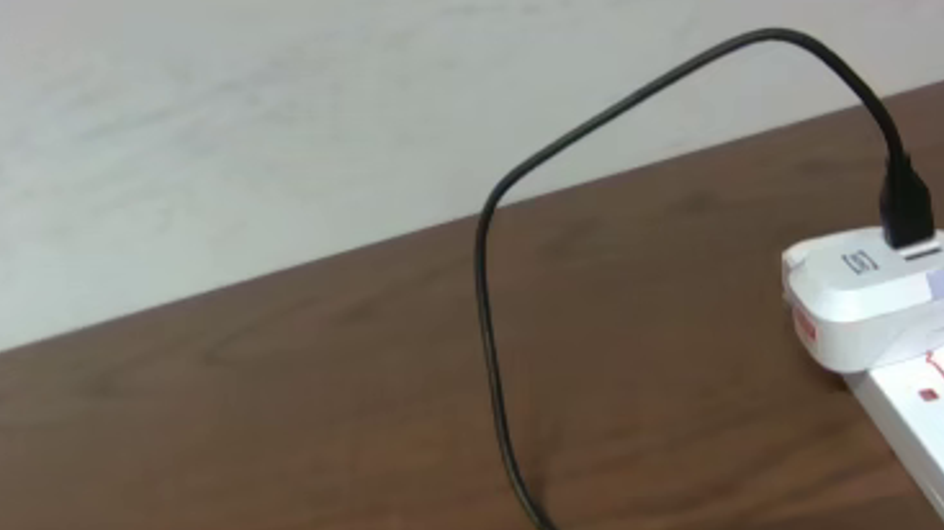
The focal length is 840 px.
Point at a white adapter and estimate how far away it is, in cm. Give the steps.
Pixel: (883, 302)
Opposite edges: (878, 231), (909, 355)
Span in pixels = sqrt((909 - 878)**2 + (355 - 231)**2) = 128 px
Real span ~ 5.0 cm
Depth = focal length * real span / span in pixels = 840 * 5.0 / 128 = 32.8 cm
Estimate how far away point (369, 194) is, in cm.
59.8
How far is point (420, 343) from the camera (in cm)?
48.2
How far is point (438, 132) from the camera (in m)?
0.572
